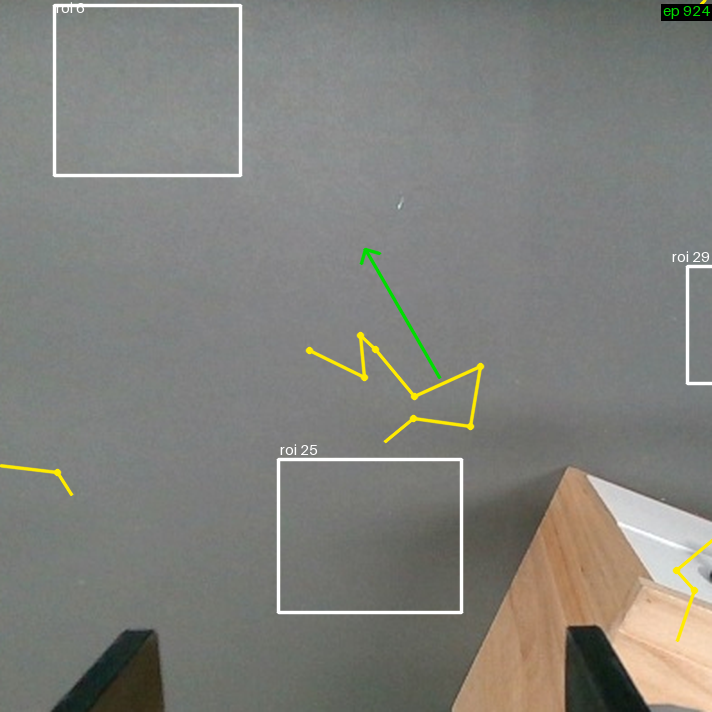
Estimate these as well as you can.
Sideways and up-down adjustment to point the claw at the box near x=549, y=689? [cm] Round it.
Right 10 cm, down 14 cm
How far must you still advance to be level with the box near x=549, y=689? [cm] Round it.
Around 27 cm
